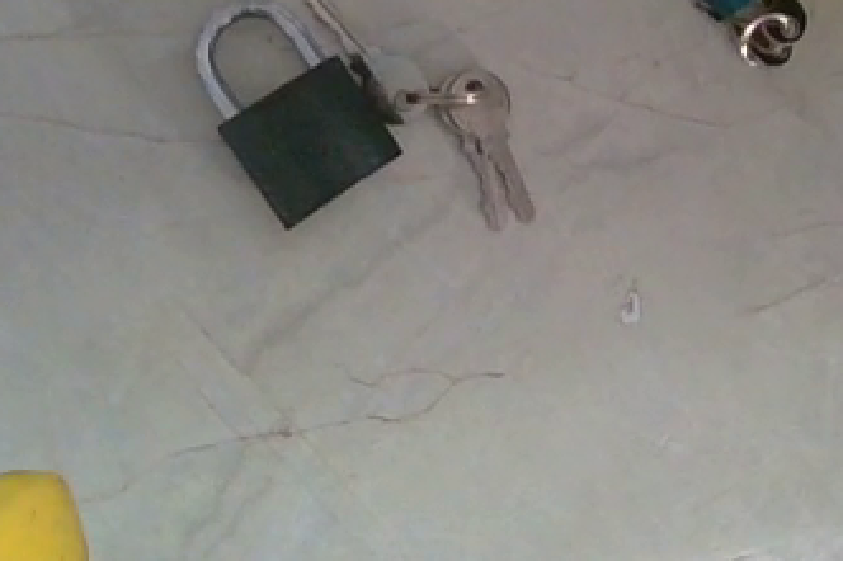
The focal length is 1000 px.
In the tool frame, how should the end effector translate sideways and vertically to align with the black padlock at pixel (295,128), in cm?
left by 6.2 centimetres; down by 2.2 centimetres

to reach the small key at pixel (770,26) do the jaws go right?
yes

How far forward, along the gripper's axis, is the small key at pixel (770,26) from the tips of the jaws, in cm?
about 19.2 centimetres

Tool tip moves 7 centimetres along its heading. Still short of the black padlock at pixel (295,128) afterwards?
yes

